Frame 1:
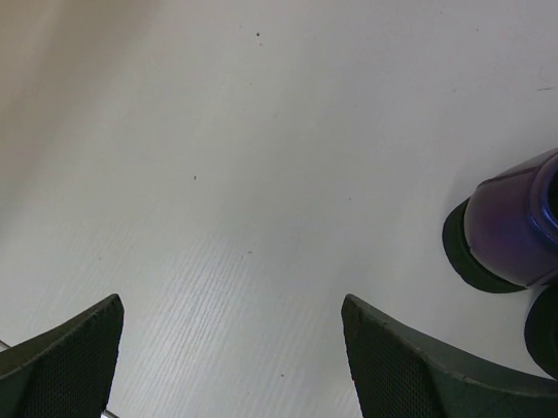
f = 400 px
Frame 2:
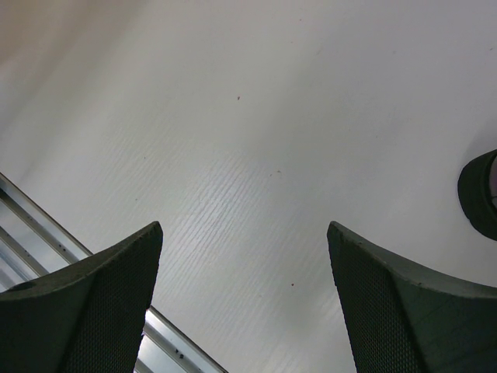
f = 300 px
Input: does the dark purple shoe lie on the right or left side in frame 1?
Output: right
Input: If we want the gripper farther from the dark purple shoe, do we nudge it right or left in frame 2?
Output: left
